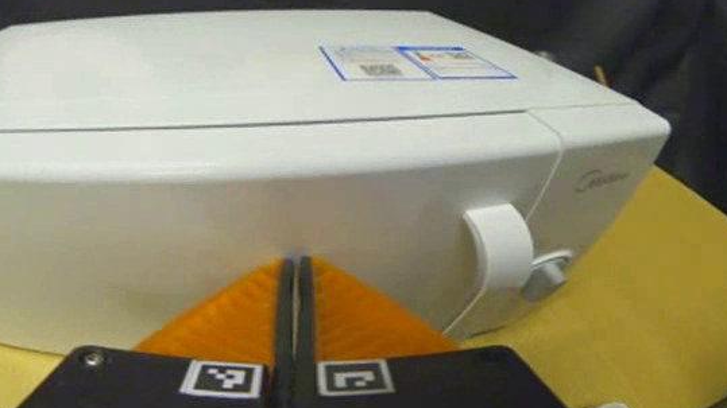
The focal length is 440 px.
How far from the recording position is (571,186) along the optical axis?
16.6 centimetres

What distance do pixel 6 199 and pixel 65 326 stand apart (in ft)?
0.34

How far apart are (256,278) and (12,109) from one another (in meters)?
0.12

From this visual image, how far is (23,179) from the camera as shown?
0.10m

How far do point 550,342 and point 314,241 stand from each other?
0.877ft

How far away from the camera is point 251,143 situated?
0.12 metres

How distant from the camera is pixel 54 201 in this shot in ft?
0.34

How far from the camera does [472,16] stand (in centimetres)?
51.7

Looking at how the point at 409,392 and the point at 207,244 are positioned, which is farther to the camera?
the point at 207,244

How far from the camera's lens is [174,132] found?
123 millimetres

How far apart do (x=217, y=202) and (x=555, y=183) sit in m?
0.12

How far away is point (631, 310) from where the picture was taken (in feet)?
1.11

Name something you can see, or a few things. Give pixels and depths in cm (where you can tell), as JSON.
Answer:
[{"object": "white microwave oven", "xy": [223, 158], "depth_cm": 11.4}, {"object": "small sticker", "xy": [417, 63], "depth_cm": 20.2}, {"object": "round knob", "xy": [546, 275], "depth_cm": 20.8}, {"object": "curved white handle", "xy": [499, 252], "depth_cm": 14.9}, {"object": "yellow table", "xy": [683, 267]}]

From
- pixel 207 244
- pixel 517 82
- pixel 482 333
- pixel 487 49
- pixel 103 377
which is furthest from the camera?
pixel 482 333

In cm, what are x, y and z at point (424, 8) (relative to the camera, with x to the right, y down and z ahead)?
(8.6, -27.6, 49.3)

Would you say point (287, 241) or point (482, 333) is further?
point (482, 333)

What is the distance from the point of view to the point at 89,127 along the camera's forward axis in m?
0.12

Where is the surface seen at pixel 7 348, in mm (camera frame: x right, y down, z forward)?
(-255, 149, 230)
